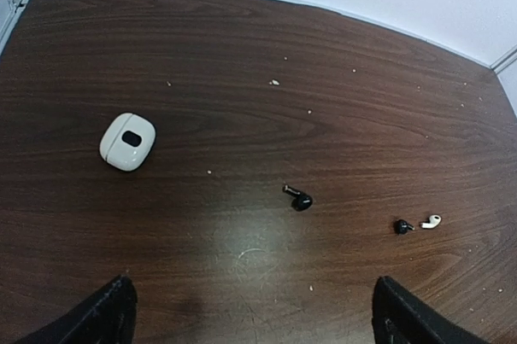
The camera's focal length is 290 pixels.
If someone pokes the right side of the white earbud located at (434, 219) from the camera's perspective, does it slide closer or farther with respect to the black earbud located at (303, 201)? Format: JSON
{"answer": "closer"}
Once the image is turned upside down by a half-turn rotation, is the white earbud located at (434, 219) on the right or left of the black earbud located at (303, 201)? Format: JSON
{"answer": "left"}
